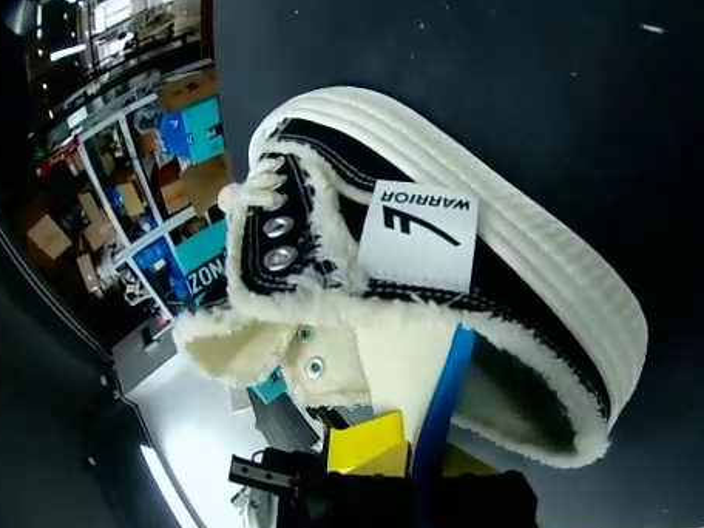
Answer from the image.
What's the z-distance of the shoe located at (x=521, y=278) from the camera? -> That's 91mm.
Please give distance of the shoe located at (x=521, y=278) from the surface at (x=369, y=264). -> Estimated: 47mm.
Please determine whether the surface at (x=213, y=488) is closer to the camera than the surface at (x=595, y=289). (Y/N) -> N
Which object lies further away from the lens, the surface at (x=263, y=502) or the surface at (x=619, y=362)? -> The surface at (x=263, y=502) is deeper.
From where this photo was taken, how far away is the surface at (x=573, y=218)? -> About 97mm from the camera.
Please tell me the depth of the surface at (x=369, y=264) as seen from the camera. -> Looks like 97mm.
